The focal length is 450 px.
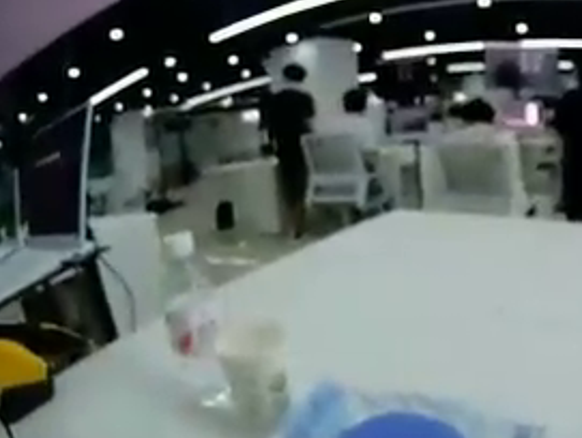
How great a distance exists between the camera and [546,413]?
12.92 inches

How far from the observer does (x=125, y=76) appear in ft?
17.551

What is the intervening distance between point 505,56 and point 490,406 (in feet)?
11.083

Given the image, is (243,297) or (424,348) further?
(243,297)

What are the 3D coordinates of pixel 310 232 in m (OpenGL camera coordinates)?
(0.163, -0.117, -3.833)

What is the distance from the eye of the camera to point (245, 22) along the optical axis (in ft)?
16.744

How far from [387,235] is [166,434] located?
0.753 metres

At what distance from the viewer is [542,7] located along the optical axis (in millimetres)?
4669

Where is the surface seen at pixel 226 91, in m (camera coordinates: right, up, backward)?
(-0.883, 1.605, -5.597)

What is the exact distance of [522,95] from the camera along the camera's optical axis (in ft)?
10.261

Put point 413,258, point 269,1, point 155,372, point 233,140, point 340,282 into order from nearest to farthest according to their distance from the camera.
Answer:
point 155,372 < point 340,282 < point 413,258 < point 269,1 < point 233,140

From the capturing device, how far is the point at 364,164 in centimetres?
314.7

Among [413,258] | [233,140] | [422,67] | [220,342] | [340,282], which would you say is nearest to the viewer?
[220,342]

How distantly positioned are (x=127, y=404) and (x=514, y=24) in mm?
5869

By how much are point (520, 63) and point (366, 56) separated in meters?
2.799

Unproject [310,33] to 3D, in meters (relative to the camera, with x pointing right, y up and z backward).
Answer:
(0.083, 2.375, -5.549)

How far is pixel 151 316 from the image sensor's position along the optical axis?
7.266 ft

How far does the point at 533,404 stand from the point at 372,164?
3187mm

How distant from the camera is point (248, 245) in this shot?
4326 millimetres

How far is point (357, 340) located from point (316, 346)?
5.2 centimetres

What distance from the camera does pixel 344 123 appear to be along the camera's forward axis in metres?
3.195

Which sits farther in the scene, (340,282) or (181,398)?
(340,282)
